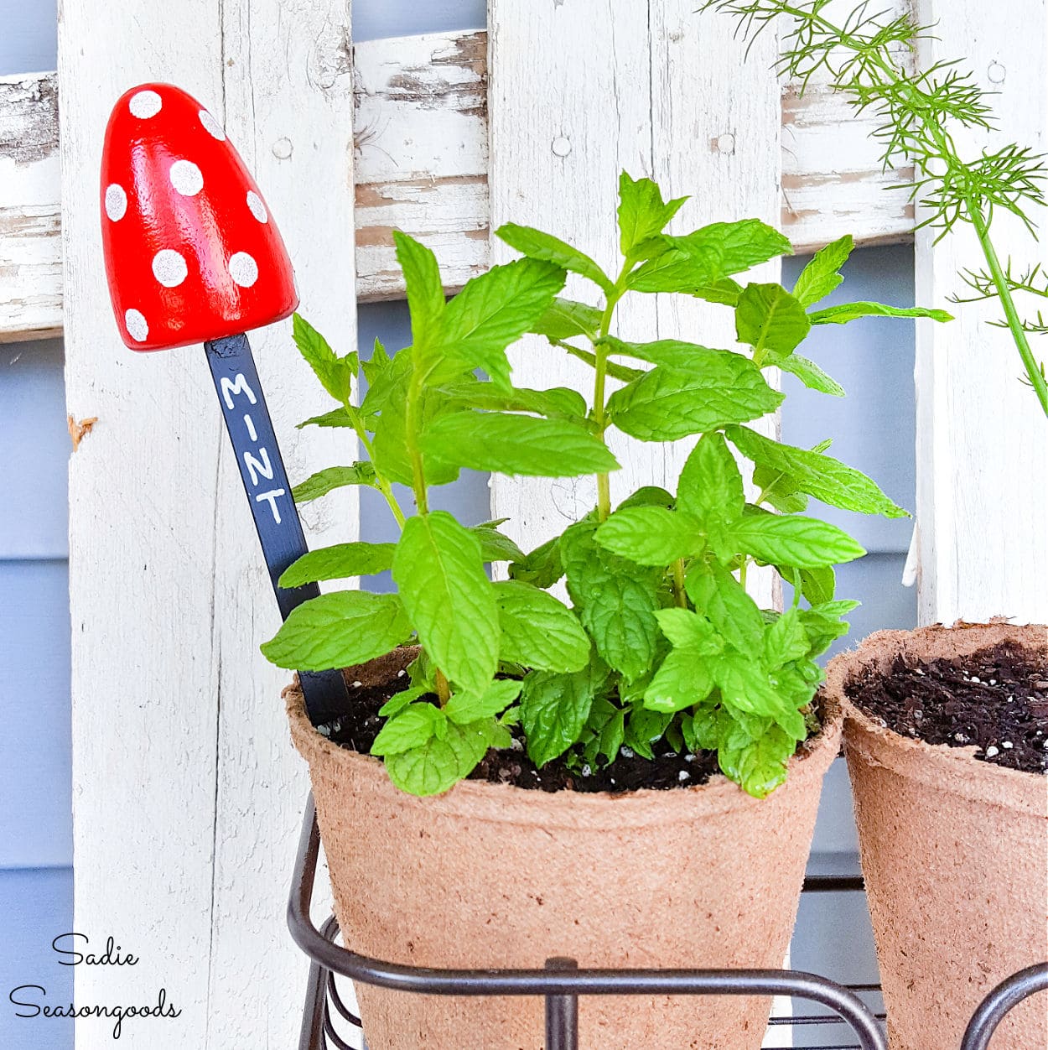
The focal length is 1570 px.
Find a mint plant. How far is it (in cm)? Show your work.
Pixel: (609, 561)
Endpoints: (436, 792), (756, 220)
Size in pixels = √((756 − 436)² + (792 − 220)²) = 655 px
Physical size ≈ 13.6 cm
Distance from the camera = focal length × physical size ÷ size in pixels = 1570 × 13.6 ÷ 655 = 32.6 cm
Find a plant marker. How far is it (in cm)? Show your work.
Pixel: (207, 294)
Endpoints: (144, 84), (333, 714)
Size in pixels = √((333 − 144)² + (714 − 84)²) = 658 px
Physical size ≈ 14.5 cm
Distance from the camera = focal length × physical size ÷ size in pixels = 1570 × 14.5 ÷ 658 = 34.6 cm
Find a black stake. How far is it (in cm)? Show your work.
Pixel: (270, 499)
Endpoints: (225, 338), (329, 719)
Size in pixels = √((329 − 225)² + (719 − 338)²) = 395 px
Physical size ≈ 9.0 cm
Distance from the camera = focal length × physical size ÷ size in pixels = 1570 × 9.0 ÷ 395 = 35.8 cm
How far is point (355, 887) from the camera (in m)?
0.343
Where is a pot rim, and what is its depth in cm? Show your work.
Pixel: (570, 800)
Endpoints: (306, 758), (818, 783)
Size in pixels = √((818 − 306)² + (783 − 758)²) = 513 px
Physical size ≈ 10.5 cm
Distance from the camera = focal length × physical size ÷ size in pixels = 1570 × 10.5 ÷ 513 = 32.1 cm
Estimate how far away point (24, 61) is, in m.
0.484
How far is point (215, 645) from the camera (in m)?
0.479
